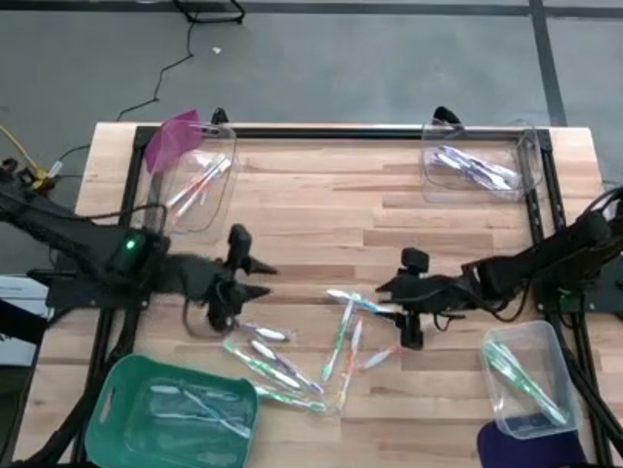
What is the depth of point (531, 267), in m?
0.764
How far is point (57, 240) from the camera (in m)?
0.830
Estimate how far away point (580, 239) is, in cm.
70.4
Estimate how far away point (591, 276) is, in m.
0.886
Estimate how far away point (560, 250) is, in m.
0.727
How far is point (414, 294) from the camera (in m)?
0.857
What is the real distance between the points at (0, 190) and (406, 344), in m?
0.675
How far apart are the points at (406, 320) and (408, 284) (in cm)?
8.9
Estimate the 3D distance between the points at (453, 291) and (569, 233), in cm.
19.2
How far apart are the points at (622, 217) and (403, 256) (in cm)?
36.8
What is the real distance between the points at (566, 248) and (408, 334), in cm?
30.6
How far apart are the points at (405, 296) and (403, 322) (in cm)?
8.0
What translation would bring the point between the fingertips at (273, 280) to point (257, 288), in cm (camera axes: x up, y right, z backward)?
-1.3, -2.6, 0.6
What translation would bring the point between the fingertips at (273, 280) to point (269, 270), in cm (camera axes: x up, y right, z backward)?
2.2, -0.2, 2.4
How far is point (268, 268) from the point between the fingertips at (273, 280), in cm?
3.4
